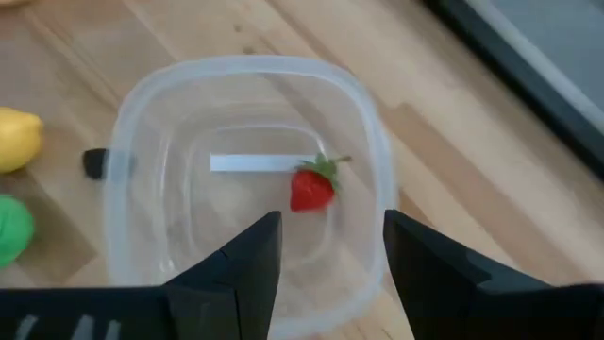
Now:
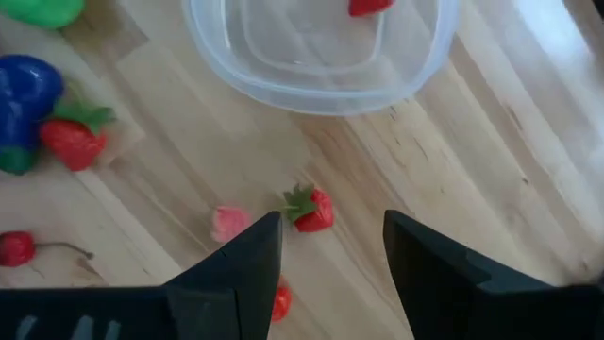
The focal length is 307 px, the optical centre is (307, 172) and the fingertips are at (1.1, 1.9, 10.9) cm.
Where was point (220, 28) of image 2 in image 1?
[163, 236]
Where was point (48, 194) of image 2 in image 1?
out of view
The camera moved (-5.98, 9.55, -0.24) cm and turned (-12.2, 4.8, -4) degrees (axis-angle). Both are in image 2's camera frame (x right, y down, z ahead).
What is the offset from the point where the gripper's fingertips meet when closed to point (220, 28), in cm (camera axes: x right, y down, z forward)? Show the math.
In image 1: (163, 236)
Lens distortion: small
Corrected for the turn = (163, 236) rotated by (12.2, -4.8, 4) degrees = (131, 160)
Shift in y = 160 - 28 = 132 px
Pixels from centre = 160 - 172 = -12 px
Depth = (focal length * move down - pixels from centre * move ahead) / shift = (307 * 9.55 - (-12) * (-0.24)) / 132 = (2931.85 - 2.88) / 132 = 2928.97 / 132 = 22.2 cm
Right of the camera = (x - centre x) * depth / focal length = (220 - 307) * 22.2 / 307 = -6.3 cm
Down from the camera = (y - centre y) * depth / focal length = (28 - 172) * 22.2 / 307 = -10.4 cm
From the fingertips = (right, down, depth) - fingertips = (-6.3, -10.4, 22.2) - (1.1, 1.9, 10.9) = (-7.4, -12.3, 11.3) cm
Between the fingers? no
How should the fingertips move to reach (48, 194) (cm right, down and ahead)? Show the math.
In image 1: out of view, so can't triangulate
Depth ≈ 20.7 cm
Right of the camera ≈ -17.7 cm
Down from the camera ≈ 1.5 cm
From the fingertips = (right, down, depth) - fingertips = (-17.7, 1.5, 20.7) - (1.1, 1.9, 10.9) = (-18.8, -0.4, 9.8) cm
Between the fingers? no
